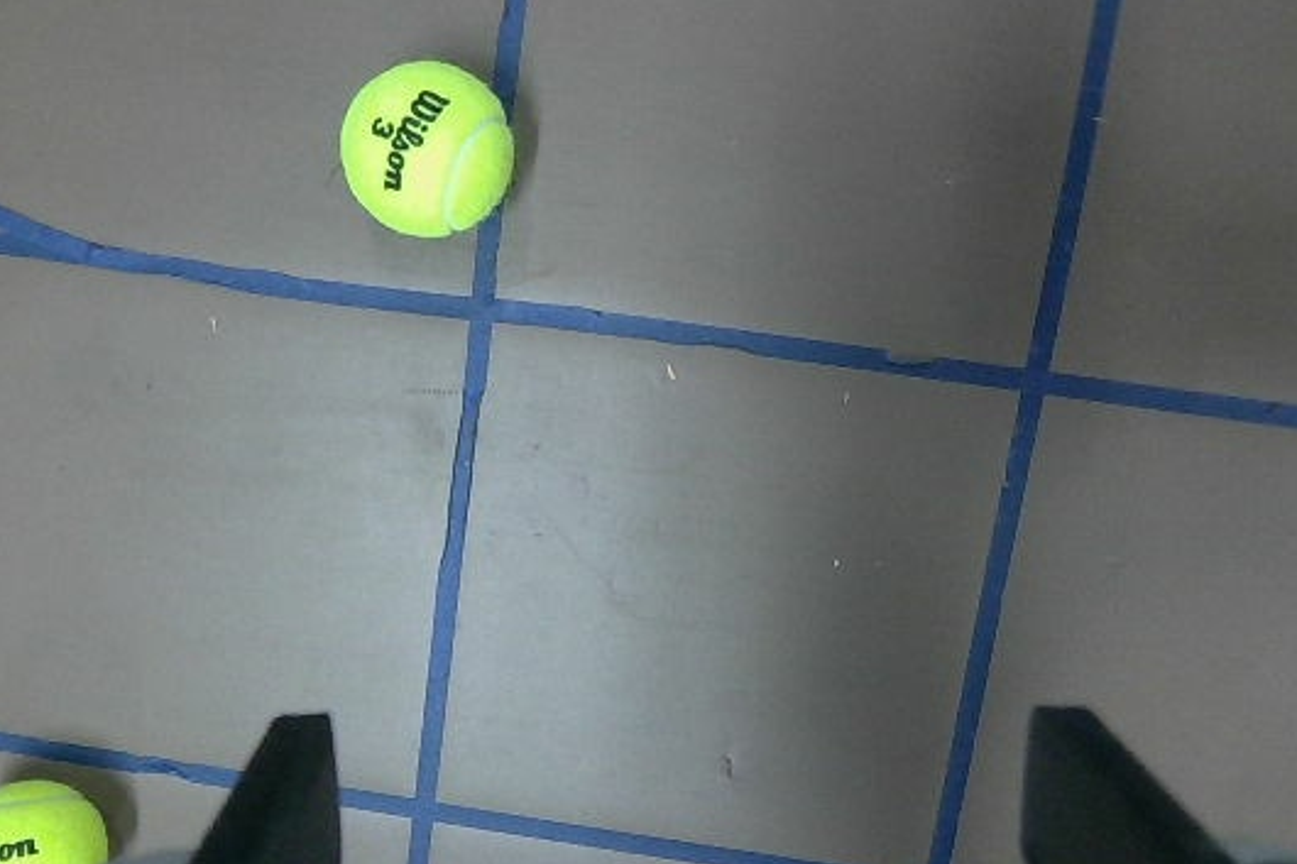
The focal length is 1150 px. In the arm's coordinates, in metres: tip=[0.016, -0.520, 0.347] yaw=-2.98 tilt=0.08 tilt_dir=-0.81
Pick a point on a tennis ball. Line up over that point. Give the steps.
Tennis ball: at (422, 140)
Spot straight below the gripper: (680, 435)
Error right in the picture ≈ -0.094 m
Error up in the picture ≈ 0.118 m
Picture right, in the arm's axes = (cos(yaw), sin(yaw)) = (cos(-2.98), sin(-2.98)) = (-0.987, -0.161)
Picture up, in the arm's axes = (-sin(yaw), cos(yaw)) = (0.161, -0.987)
Move = error right * picture right + error up * picture up = -0.094 * (-0.987, -0.161) + 0.118 * (0.161, -0.987) = (0.112, -0.101) m
Goal = tip + move = (0.016, -0.520) + (0.112, -0.101) = (0.128, -0.621) m
Length of the move = sqrt(0.112^2 + (-0.101)^2) = 0.151 m
Lined up to begin with (within 0.02 m)? 0.151 >= 0.02, so no
